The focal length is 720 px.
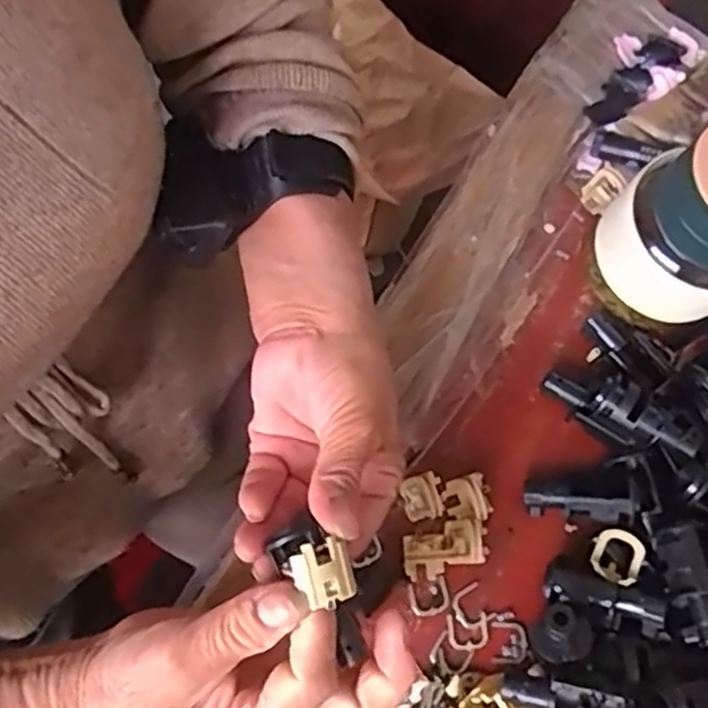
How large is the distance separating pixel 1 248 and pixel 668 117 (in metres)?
0.355

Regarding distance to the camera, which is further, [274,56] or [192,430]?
[192,430]

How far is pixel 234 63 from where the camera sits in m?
0.330

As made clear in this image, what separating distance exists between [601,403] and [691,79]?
0.207m

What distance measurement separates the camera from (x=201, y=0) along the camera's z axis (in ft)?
1.057

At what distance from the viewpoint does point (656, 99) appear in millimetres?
413

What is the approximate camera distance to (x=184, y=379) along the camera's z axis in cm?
38.8

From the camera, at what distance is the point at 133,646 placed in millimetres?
255

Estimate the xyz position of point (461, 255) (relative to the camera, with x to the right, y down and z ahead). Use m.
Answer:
(0.057, -0.053, 0.383)

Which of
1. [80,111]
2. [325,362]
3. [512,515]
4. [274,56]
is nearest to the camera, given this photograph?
[80,111]

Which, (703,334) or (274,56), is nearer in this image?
(274,56)

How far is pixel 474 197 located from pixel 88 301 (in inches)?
8.51

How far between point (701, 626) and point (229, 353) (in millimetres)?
276

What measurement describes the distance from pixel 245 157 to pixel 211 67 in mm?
44

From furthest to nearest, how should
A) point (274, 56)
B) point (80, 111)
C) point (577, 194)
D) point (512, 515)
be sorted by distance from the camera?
point (577, 194)
point (512, 515)
point (274, 56)
point (80, 111)

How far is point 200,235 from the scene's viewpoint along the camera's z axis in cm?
31.5

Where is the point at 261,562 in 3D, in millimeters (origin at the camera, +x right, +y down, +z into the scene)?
(-35, 78, 267)

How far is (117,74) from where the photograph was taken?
10.27 inches

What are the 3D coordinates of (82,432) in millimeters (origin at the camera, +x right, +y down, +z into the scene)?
(-129, 37, 340)

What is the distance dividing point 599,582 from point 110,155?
0.277m

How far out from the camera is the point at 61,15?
234 mm

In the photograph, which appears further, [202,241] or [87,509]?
[87,509]

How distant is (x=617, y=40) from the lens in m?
0.427
